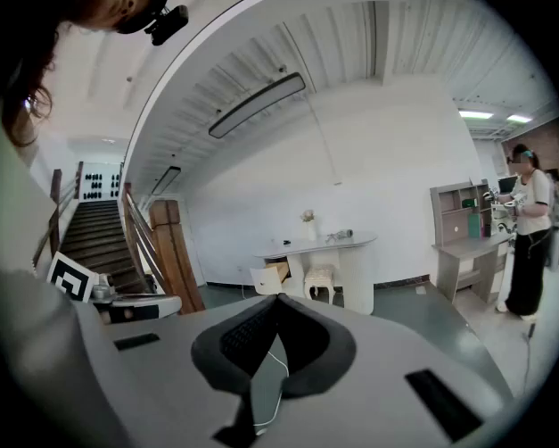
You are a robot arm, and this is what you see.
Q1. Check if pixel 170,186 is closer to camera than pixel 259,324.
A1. No.

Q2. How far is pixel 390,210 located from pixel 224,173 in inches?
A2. About 93.9 inches.

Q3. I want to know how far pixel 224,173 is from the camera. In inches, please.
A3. About 83.0 inches.

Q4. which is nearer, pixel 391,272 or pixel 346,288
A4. Pixel 346,288.

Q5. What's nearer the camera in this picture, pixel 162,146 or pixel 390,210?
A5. Pixel 390,210.

